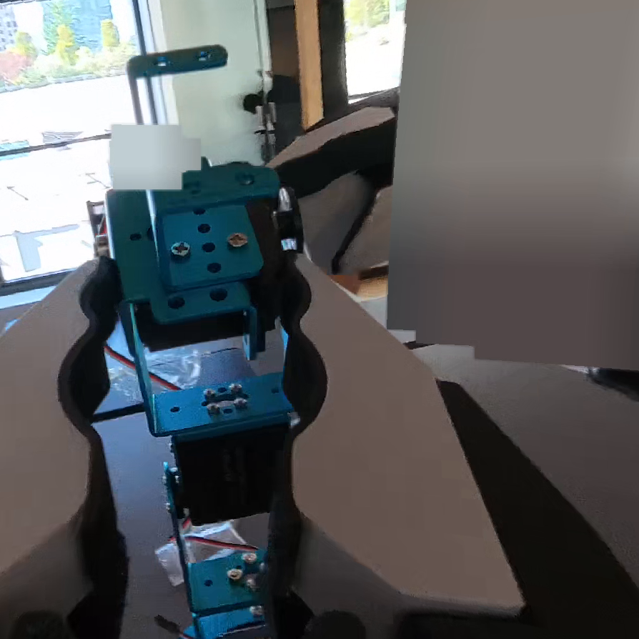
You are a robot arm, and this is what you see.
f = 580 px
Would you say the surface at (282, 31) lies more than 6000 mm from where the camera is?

No

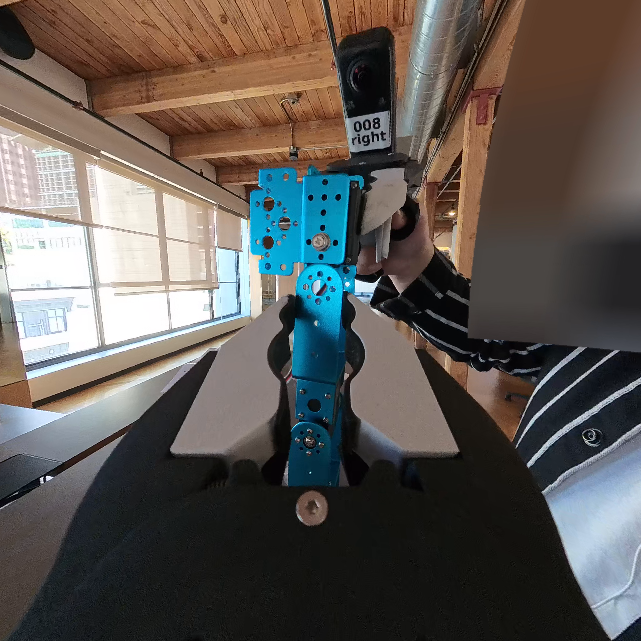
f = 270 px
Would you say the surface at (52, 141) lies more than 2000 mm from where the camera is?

Yes

